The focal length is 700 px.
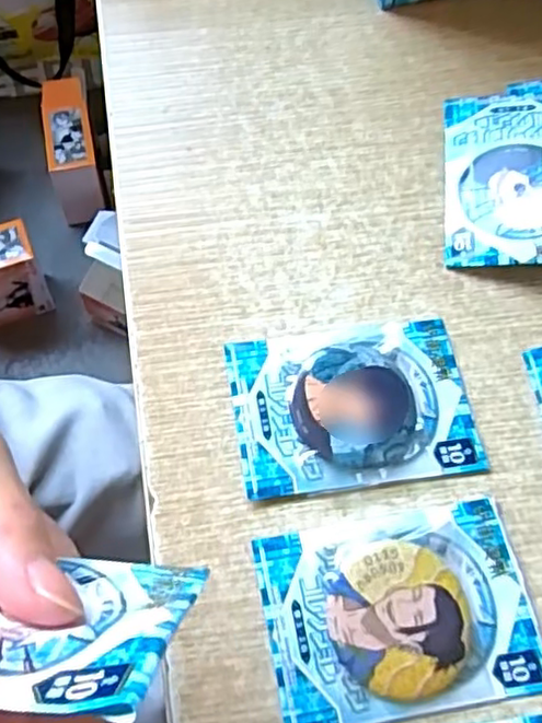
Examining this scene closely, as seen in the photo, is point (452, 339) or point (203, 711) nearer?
point (203, 711)

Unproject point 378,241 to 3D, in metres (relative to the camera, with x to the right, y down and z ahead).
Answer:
(0.053, -0.062, 0.355)

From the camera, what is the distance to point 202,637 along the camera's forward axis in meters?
0.296

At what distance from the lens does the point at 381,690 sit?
29.0 centimetres

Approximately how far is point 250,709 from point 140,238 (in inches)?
8.08

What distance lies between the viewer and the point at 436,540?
0.309 meters

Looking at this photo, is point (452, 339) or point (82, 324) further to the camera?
point (82, 324)

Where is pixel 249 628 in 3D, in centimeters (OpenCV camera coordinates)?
(-1.0, 10.3, 29.8)

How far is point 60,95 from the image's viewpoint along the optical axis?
103.7cm

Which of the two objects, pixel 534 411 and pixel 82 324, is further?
pixel 82 324

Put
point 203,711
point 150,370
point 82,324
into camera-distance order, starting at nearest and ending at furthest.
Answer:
point 203,711, point 150,370, point 82,324

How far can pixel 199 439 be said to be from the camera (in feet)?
1.042

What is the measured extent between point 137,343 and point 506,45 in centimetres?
27.8

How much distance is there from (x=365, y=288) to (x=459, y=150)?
96 mm

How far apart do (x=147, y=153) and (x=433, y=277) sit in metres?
0.160

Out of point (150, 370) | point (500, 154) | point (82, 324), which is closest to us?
point (150, 370)

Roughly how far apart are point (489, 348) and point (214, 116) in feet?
0.607

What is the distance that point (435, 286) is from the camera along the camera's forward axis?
13.80 inches

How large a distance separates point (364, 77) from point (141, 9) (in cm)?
14.0

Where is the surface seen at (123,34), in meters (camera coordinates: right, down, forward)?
(-0.087, -0.193, 0.384)

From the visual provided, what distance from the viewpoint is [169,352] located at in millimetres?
328

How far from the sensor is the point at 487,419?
33.3 centimetres

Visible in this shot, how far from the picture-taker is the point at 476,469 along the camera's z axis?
32.3 centimetres
